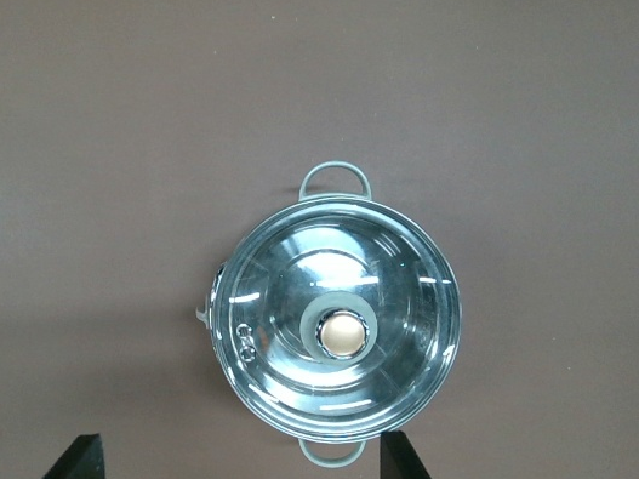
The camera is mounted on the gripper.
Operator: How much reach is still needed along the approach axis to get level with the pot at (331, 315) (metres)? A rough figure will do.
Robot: 0.25 m
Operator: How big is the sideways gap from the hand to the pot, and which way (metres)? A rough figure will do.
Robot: 0.06 m to the right
